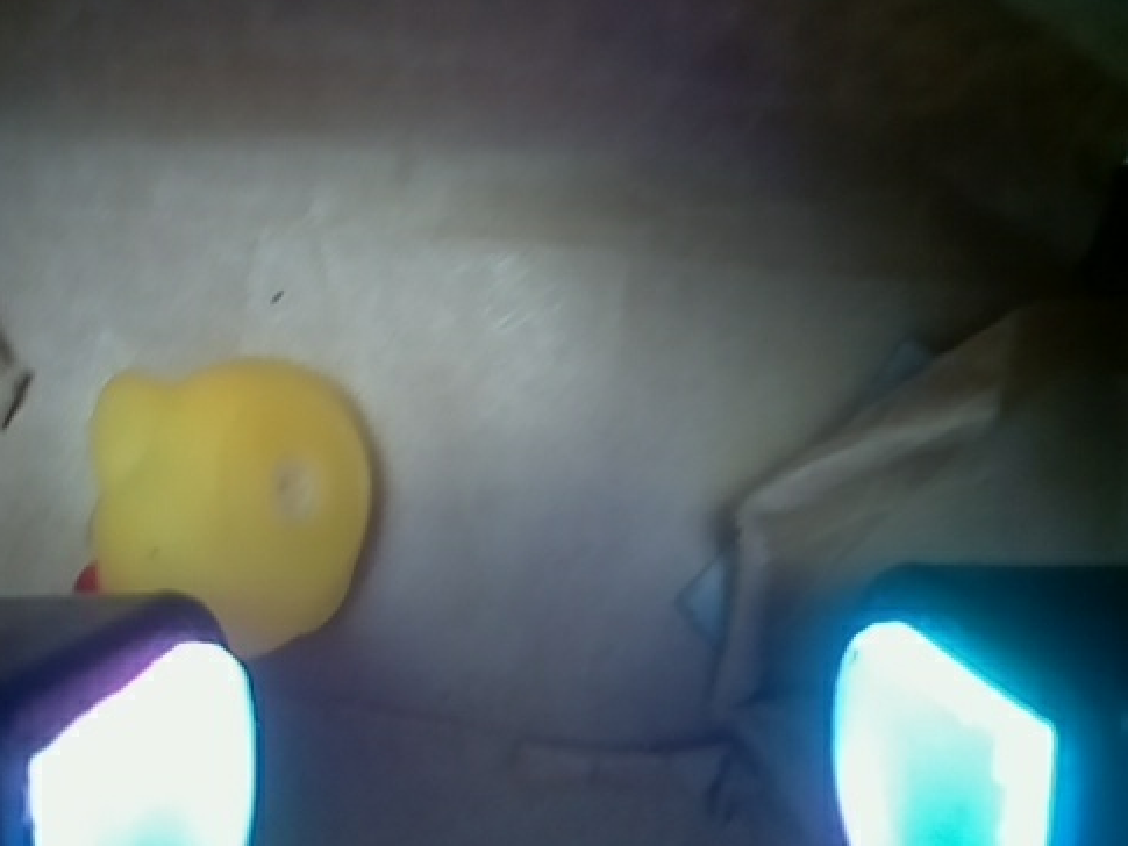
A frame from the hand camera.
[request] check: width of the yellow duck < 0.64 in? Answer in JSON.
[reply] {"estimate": false}
